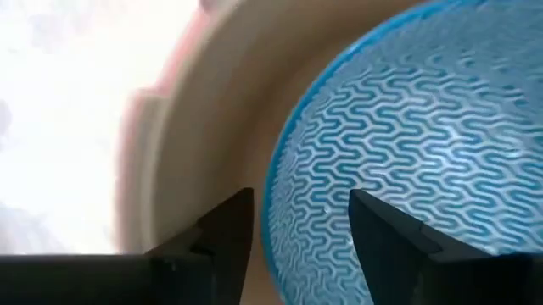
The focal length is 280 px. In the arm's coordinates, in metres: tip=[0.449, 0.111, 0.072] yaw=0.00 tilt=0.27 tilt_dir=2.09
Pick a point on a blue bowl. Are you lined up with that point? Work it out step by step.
Blue bowl: at (413, 127)
Spot straight below the gripper: (299, 195)
Error right in the picture ~ 0.047 m
Error up in the picture ~ 0.029 m
Picture right, in the arm's axes = (cos(yaw), sin(yaw)) = (cos(0.00), sin(0.00)) = (1.000, 0.000)
Picture up, in the arm's axes = (-sin(yaw), cos(yaw)) = (0.000, 1.000)
Move = error right * picture right + error up * picture up = 0.047 * (1.000, 0.000) + 0.029 * (0.000, 1.000) = (0.047, 0.029) m
Goal = tip + move = (0.449, 0.111) + (0.047, 0.029) = (0.496, 0.140) m
Distance to move = sqrt(0.047**2 + 0.029**2) = 0.055 m
Lined up (within 0.02 m)? 0.055 >= 0.02, so no
